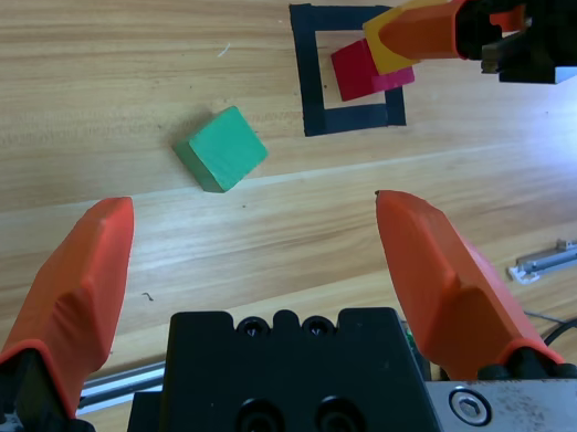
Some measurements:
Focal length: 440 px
Query: Any idea how wide the green cube is?
Result: Approx. 2.1 inches.
Query: How far is the green cube from me, looking through this camera?
Result: Approx. 10.7 inches.
